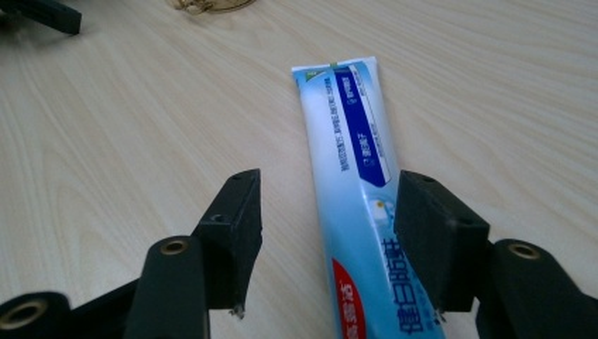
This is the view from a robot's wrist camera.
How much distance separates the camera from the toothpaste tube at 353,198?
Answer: About 5.1 in from the camera.
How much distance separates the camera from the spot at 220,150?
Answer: About 7.6 in from the camera.
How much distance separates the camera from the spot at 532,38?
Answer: About 8.5 in from the camera.
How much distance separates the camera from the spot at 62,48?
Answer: About 11.2 in from the camera.
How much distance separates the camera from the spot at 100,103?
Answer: About 9.1 in from the camera.
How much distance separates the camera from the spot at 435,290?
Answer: About 2.9 in from the camera.
